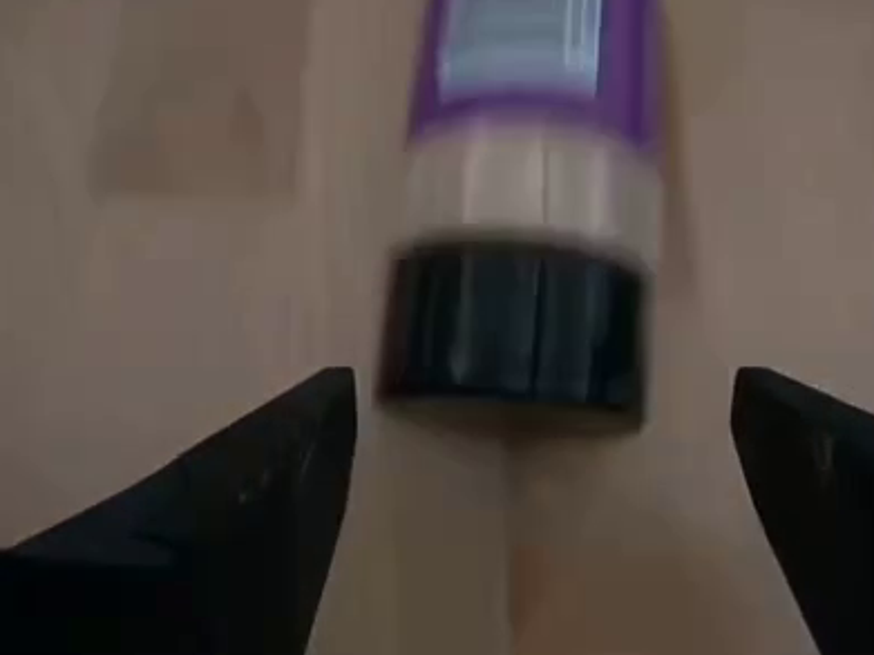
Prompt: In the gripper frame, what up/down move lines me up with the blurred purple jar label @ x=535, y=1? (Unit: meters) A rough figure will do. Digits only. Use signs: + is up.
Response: 0.06

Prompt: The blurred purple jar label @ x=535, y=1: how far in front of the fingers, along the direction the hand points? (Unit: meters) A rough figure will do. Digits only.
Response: 0.03

